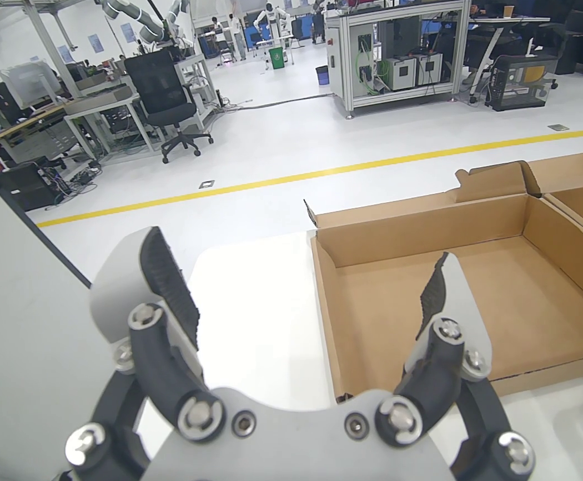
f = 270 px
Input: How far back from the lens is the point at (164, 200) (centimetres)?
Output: 227 cm.
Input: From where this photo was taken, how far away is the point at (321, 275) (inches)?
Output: Looks like 12 in.
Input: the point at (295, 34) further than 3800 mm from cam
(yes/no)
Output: yes
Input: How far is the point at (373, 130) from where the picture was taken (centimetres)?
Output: I'd say 250 cm.
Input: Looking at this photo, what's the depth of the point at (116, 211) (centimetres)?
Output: Roughly 230 cm from the viewpoint.
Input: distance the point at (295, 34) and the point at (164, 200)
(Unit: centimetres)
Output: I get 532 cm.
